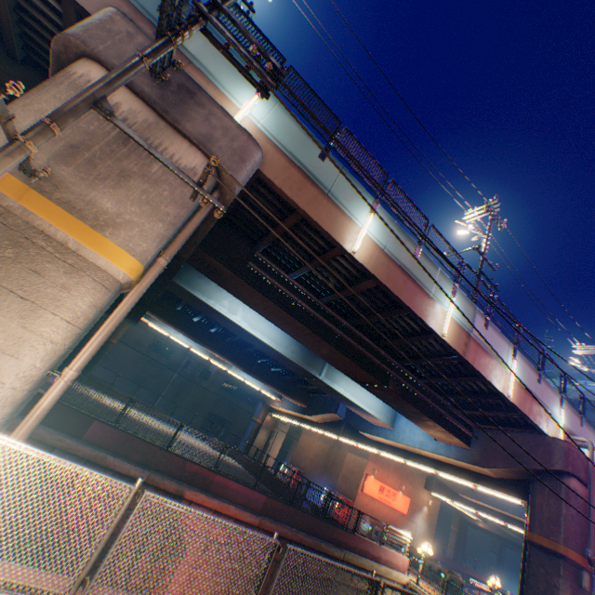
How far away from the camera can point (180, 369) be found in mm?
44625

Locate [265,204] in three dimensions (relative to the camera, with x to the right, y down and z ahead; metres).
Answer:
(-1.05, -3.04, 9.70)

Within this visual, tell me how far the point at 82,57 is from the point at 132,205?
3.15 meters

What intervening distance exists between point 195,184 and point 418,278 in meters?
8.98

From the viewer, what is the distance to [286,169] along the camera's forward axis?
878 centimetres

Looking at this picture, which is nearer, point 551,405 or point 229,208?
point 229,208

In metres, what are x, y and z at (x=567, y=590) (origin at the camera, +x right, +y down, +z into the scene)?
(10.62, 11.53, 11.70)

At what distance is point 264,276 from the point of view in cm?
1133

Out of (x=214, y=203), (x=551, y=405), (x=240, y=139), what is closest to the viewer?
(x=214, y=203)

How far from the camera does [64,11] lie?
269 inches

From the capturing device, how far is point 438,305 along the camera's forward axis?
11555 mm

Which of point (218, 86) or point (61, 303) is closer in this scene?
point (61, 303)

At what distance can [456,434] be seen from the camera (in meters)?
16.2

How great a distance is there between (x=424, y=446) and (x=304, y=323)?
12847mm

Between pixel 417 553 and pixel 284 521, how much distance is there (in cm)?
1689

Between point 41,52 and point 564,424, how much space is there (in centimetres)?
2609

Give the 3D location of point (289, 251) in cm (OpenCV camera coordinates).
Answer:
(-30, -173, 1119)

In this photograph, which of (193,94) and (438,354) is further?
(438,354)

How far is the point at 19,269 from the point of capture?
186 inches

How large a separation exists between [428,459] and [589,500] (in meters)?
7.71

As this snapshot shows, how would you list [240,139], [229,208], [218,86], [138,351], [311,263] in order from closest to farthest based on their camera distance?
[240,139]
[218,86]
[229,208]
[311,263]
[138,351]

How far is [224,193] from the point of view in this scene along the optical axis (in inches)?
288

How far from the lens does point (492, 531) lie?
49625 millimetres
